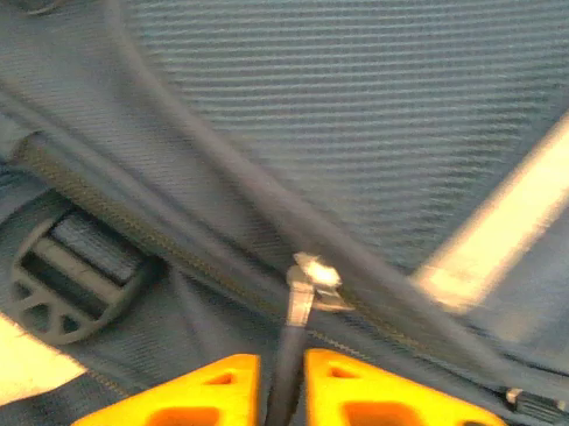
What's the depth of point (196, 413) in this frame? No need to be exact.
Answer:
about 7 cm
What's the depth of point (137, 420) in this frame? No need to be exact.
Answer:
about 7 cm
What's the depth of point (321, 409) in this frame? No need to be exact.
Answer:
about 7 cm
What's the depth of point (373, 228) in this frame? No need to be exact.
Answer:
about 10 cm
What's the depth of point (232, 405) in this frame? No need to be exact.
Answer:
about 7 cm
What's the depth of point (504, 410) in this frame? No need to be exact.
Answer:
about 11 cm
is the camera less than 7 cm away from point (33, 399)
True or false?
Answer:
false
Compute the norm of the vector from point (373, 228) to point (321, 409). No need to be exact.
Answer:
about 4 cm
